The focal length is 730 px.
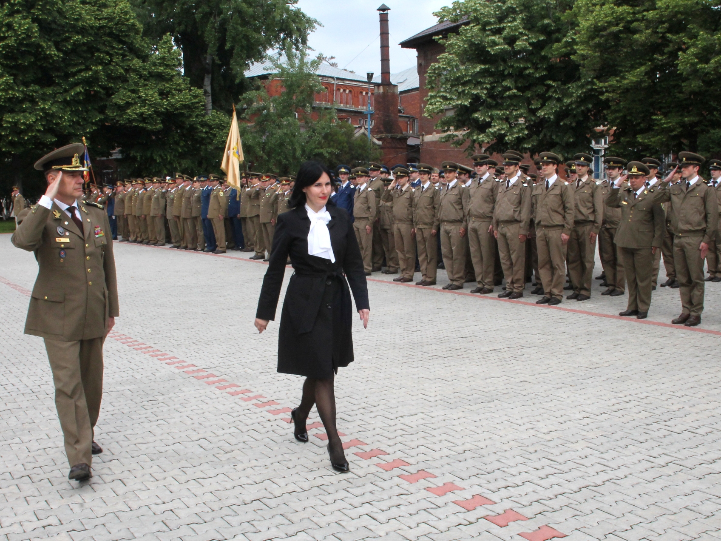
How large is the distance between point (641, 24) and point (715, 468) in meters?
23.2

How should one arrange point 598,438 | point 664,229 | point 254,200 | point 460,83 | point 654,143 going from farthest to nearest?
point 460,83
point 654,143
point 254,200
point 664,229
point 598,438

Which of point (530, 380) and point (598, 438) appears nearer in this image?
point (598, 438)

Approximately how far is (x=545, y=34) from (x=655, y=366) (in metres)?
26.2

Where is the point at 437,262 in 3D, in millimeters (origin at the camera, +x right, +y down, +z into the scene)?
(1551, -158, 14649)

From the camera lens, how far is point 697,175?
9.65 meters

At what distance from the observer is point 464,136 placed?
3261cm

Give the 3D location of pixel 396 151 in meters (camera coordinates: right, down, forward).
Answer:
(3.23, -10.57, 64.79)

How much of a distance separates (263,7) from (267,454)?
37.3 meters

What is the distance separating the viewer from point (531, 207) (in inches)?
441

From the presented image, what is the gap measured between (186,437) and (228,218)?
16.0 metres

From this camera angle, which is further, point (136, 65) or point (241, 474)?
point (136, 65)

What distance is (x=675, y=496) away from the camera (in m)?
4.09

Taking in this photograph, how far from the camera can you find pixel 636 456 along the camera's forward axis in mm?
4713

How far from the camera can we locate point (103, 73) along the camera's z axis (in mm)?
32854

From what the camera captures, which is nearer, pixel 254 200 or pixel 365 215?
pixel 365 215

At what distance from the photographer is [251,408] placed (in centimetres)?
591

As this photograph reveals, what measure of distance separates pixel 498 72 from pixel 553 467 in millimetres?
28236

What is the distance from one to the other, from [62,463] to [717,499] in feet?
13.1

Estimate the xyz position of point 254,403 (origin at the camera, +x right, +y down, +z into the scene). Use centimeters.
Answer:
(-88, 111, 605)

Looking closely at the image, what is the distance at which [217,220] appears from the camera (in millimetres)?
19915

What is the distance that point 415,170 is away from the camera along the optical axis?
1557 cm

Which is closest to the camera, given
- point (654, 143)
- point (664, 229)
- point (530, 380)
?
point (530, 380)
